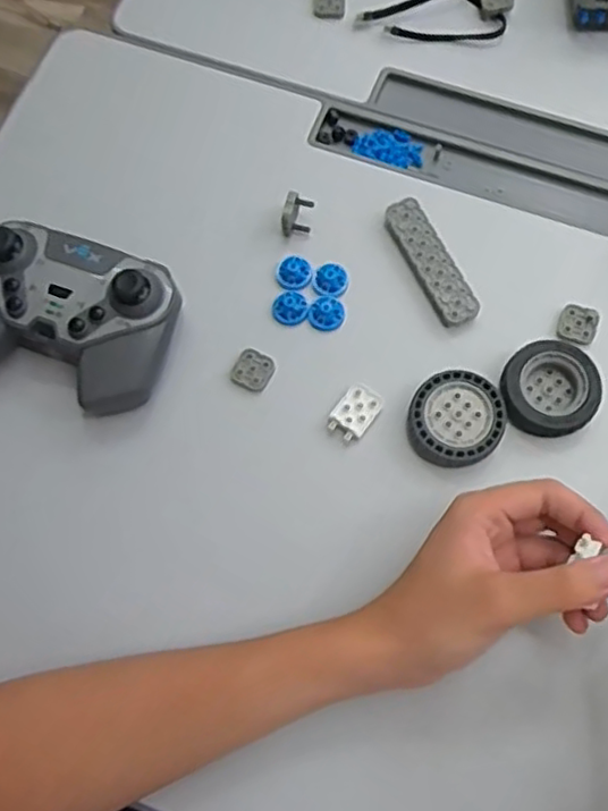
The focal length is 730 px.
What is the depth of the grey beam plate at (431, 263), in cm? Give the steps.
Edge pixels: (395, 202), (468, 324)
True span ≈ 9.9 cm
Apparent span = √((468 − 395)² + (324 − 202)²) = 142 px
Depth = focal length × true span ÷ apparent span = 730 × 9.9 ÷ 142 = 50.9 cm
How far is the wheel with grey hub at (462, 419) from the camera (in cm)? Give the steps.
Edge pixels: (406, 420), (506, 420)
True span ≈ 6.5 cm
Apparent span = 506 − 406 = 100 px
Depth = focal length × true span ÷ apparent span = 730 × 6.5 ÷ 100 = 47.5 cm
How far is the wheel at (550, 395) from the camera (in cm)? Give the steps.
Edge pixels: (499, 388), (602, 388)
True span ≈ 6.7 cm
Apparent span = 602 − 499 = 103 px
Depth = focal length × true span ÷ apparent span = 730 × 6.7 ÷ 103 = 47.5 cm
